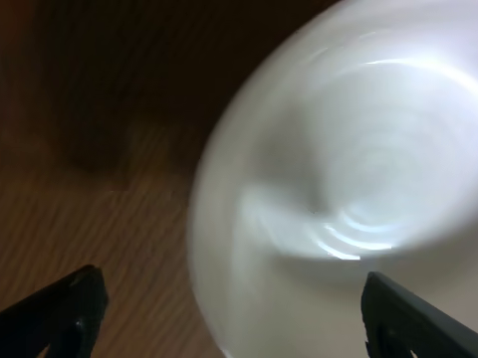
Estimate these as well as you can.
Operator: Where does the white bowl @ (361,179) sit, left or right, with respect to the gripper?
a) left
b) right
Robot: b
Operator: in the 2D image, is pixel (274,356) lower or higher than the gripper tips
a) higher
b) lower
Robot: b
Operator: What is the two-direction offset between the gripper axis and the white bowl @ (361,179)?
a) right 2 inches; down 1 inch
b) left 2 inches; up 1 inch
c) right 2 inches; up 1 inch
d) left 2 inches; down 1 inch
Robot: c
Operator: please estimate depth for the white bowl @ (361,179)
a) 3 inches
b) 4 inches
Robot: b
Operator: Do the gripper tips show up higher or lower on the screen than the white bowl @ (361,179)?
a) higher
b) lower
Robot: b
